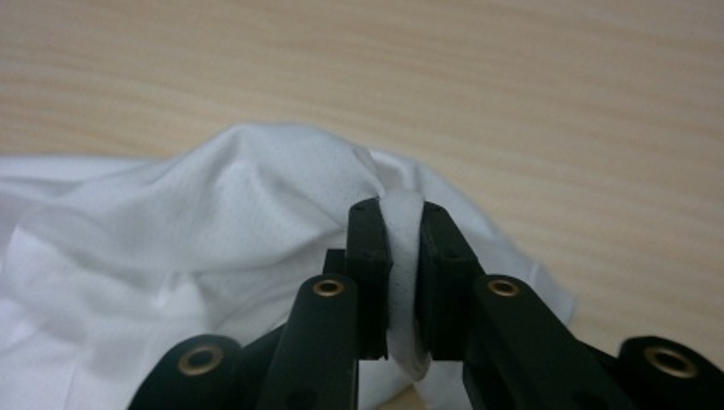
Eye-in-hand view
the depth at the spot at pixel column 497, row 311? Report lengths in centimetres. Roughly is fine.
6 centimetres

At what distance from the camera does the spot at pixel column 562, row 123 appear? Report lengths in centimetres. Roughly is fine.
17 centimetres

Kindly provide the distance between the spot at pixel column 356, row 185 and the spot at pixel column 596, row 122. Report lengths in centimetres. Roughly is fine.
12 centimetres

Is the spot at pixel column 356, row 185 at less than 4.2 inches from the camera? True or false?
false

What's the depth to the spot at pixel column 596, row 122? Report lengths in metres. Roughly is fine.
0.17 metres

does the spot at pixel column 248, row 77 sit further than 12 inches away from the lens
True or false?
false

